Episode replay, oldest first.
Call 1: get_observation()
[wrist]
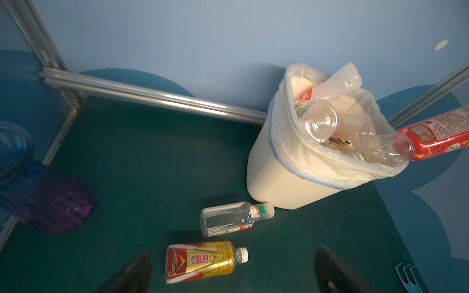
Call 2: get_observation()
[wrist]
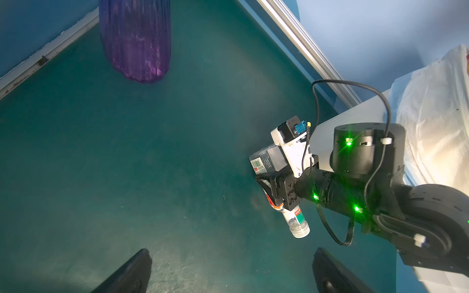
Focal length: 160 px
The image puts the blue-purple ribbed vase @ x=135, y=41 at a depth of 233 mm.
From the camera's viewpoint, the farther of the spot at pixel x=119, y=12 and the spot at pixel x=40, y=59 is the spot at pixel x=40, y=59.
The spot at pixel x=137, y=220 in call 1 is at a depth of 393 mm.
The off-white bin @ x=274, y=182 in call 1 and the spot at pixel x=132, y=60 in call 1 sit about 478 mm from each other.
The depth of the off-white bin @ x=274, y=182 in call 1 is 381 mm.
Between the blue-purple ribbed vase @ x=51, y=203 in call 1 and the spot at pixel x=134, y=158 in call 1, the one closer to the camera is the blue-purple ribbed vase @ x=51, y=203 in call 1.
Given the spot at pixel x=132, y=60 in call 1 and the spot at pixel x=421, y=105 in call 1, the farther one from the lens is the spot at pixel x=421, y=105 in call 1.
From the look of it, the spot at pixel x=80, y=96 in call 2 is 260 mm from the camera.
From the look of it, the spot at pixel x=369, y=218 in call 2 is 194 mm from the camera.
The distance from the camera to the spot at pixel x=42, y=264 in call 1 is 314 mm.
